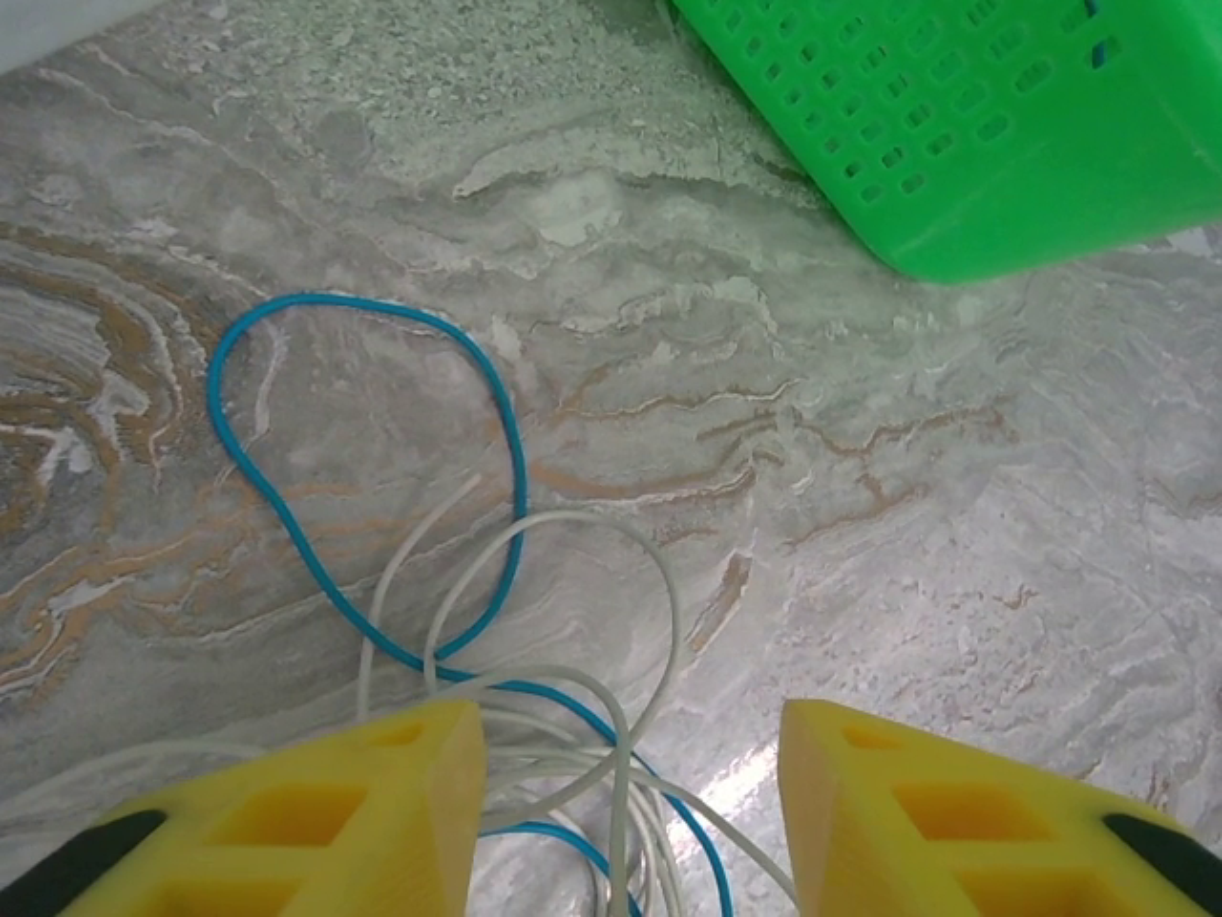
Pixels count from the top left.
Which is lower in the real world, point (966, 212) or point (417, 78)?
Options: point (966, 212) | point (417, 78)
point (417, 78)
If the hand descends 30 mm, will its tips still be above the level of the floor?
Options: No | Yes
Yes
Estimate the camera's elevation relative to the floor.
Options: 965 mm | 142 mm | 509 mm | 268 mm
142 mm
